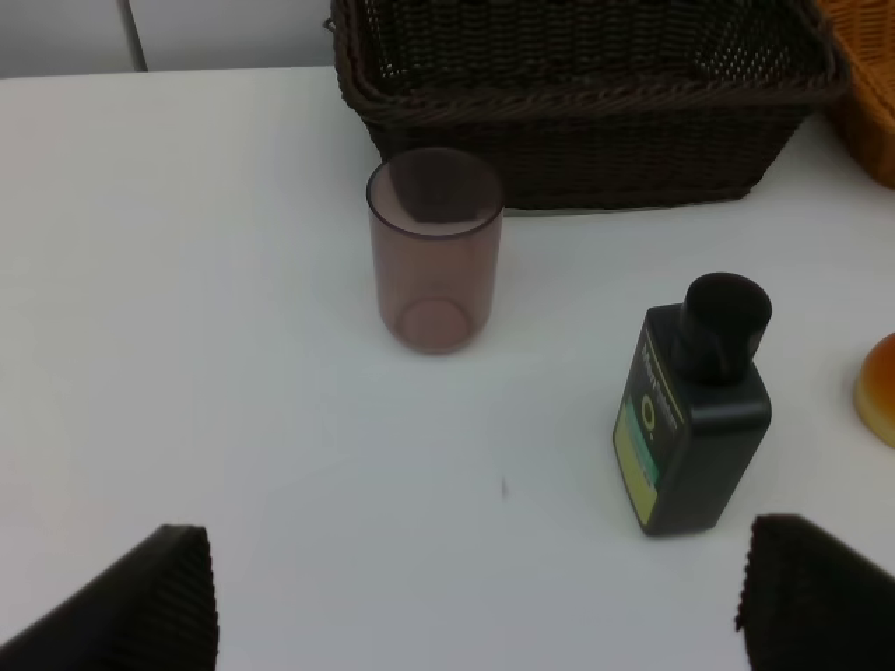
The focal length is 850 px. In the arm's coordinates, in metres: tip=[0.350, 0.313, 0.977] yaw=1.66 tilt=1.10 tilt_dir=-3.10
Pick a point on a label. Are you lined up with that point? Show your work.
Label: at (650, 418)
Where the gripper would land, going straight down: below the picture
Gap right in the picture ≈ 0.102 m
Gap up in the picture ≈ 0.157 m
Picture right, in the arm's axes = (cos(yaw), sin(yaw)) = (cos(1.66), sin(1.66)) = (-0.089, 0.996)
Picture up, in the arm's axes = (-sin(yaw), cos(yaw)) = (-0.996, -0.089)
Move = gap right × picture right + gap up × picture up = 0.102 × (-0.089, 0.996) + 0.157 × (-0.996, -0.089) = (-0.165, 0.088) m
New position = tip + move = (0.350, 0.313) + (-0.165, 0.088) = (0.185, 0.401) m
Length of the move = √((-0.165)² + 0.088²) = 0.187 m
Lined up (within 0.02 m)? 0.187 ≥ 0.02, so no
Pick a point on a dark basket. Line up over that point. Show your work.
Dark basket: at (597, 104)
Where the gripper would land, going straight down: below the picture
Gap right in the picture ≈ 0.092 m
Gap up in the picture ≈ 0.339 m
Picture right, in the arm's axes = (cos(yaw), sin(yaw)) = (cos(1.66), sin(1.66)) = (-0.089, 0.996)
Picture up, in the arm's axes = (-sin(yaw), cos(yaw)) = (-0.996, -0.089)
Move = gap right × picture right + gap up × picture up = 0.092 × (-0.089, 0.996) + 0.339 × (-0.996, -0.089) = (-0.346, 0.061) m
New position = tip + move = (0.350, 0.313) + (-0.346, 0.061) = (0.004, 0.374) m
Length of the move = √((-0.346)² + 0.061²) = 0.351 m
Already lined up (within 0.02 m)? 0.351 ≥ 0.02, so no
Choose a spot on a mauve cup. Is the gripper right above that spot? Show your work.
Mauve cup: at (437, 199)
Where the gripper would land, going straight down: below the picture
Gap right in the picture ≈ 0.007 m
Gap up in the picture ≈ 0.280 m
Picture right, in the arm's axes = (cos(yaw), sin(yaw)) = (cos(1.66), sin(1.66)) = (-0.089, 0.996)
Picture up, in the arm's axes = (-sin(yaw), cos(yaw)) = (-0.996, -0.089)
Move = gap right × picture right + gap up × picture up = 0.007 × (-0.089, 0.996) + 0.280 × (-0.996, -0.089) = (-0.280, -0.018) m
New position = tip + move = (0.350, 0.313) + (-0.280, -0.018) = (0.070, 0.295) m
Length of the move = √((-0.280)² + (-0.018)²) = 0.281 m
Lined up (within 0.02 m)? 0.281 ≥ 0.02, so no
